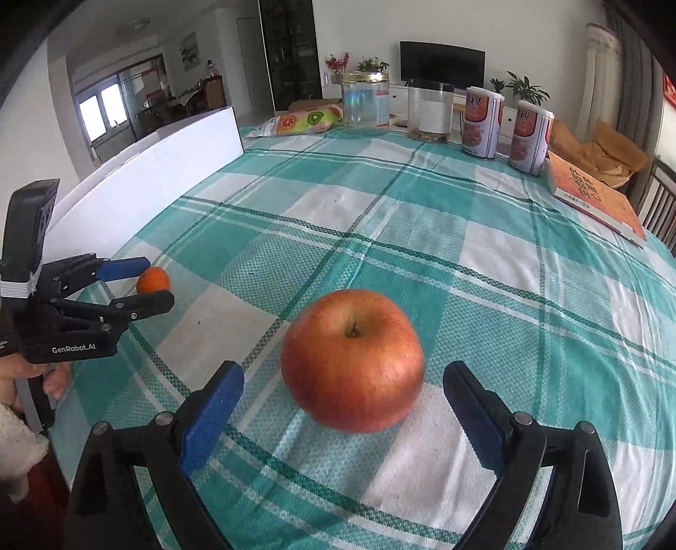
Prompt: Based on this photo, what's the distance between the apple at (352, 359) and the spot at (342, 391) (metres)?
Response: 0.012 metres

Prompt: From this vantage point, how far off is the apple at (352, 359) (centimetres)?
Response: 9.1 centimetres

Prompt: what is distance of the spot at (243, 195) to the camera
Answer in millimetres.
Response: 296 millimetres

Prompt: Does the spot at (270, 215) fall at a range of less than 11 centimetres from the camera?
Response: No

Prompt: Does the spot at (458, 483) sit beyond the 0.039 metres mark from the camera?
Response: Yes

